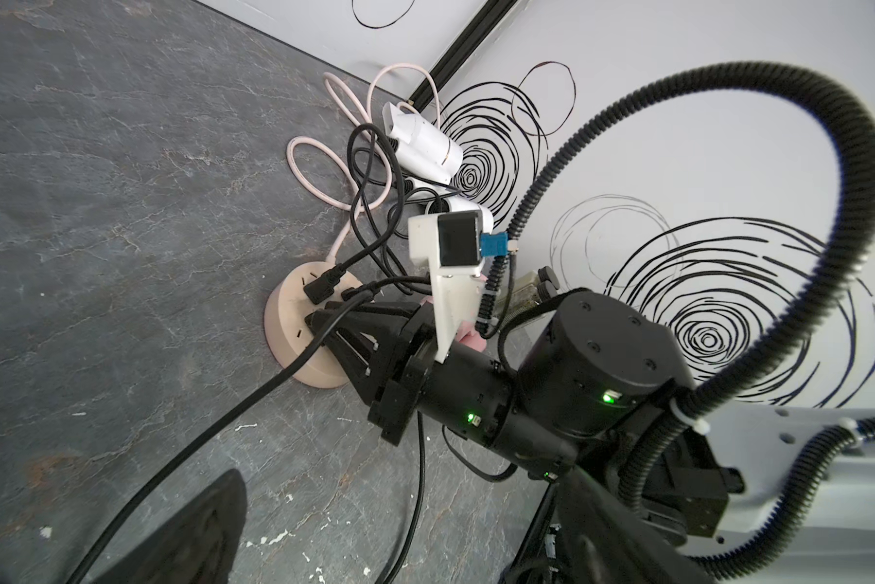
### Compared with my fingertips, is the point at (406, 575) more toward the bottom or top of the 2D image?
bottom

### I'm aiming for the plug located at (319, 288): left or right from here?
left

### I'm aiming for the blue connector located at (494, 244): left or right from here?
right

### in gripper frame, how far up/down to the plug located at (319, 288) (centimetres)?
3.6 cm down

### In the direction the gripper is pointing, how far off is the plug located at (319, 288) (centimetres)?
19.4 cm

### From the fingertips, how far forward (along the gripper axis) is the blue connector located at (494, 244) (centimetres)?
13.5 cm

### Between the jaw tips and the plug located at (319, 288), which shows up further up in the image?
the plug located at (319, 288)

